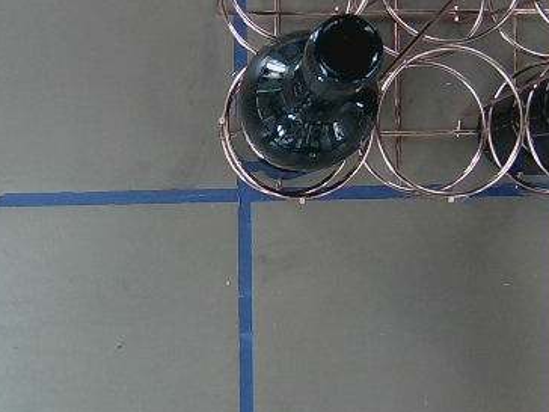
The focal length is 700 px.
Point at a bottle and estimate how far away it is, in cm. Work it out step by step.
Location: (302, 126)
Endpoints: (292, 34), (342, 160)
Span in the image = sqrt((342 - 292)^2 + (160 - 34)^2) = 136 px
True span: about 6.7 cm
Depth = focal length * true span / span in the image = 700 * 6.7 / 136 = 34.5 cm
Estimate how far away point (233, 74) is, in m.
0.508
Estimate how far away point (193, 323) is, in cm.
51.1
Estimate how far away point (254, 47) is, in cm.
50.8
